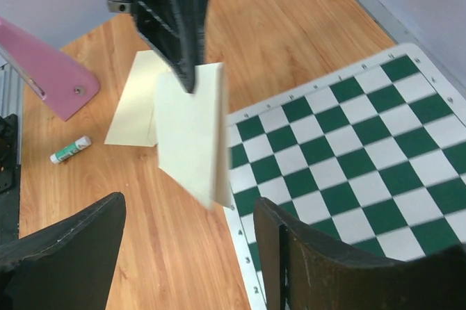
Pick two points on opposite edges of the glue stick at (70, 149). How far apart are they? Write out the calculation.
Actual size ≈ 8.8 cm
Edge pixels: (51, 161), (89, 139)
Size in the image = √((89 − 51)² + (161 − 139)²) = 44 px
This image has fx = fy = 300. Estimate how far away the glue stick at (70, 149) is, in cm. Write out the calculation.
Depth = focal length × actual size ÷ size in the image = 300 × 8.8 ÷ 44 = 60.0 cm
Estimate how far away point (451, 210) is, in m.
0.33
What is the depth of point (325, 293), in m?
0.06
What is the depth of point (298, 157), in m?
0.42
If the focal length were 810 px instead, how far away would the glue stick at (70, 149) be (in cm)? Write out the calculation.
Depth = focal length × actual size ÷ size in the image = 810 × 8.8 ÷ 44 = 162.0 cm
